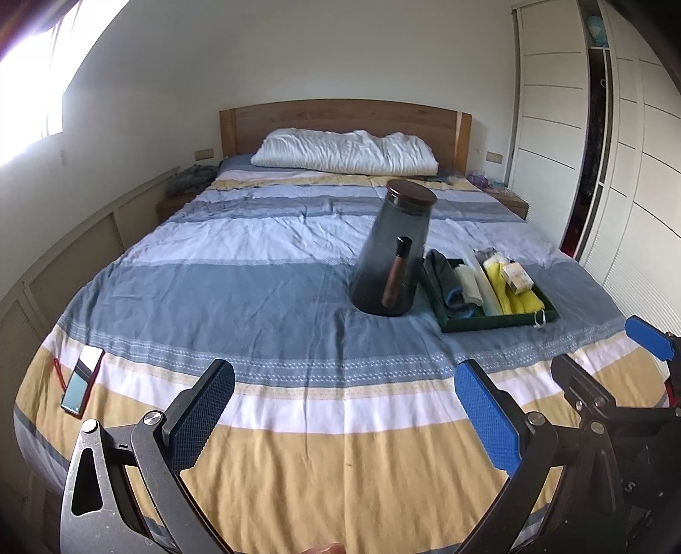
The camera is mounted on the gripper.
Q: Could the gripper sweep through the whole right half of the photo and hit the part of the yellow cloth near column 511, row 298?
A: yes
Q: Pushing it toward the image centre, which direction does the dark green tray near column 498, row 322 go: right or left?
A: left
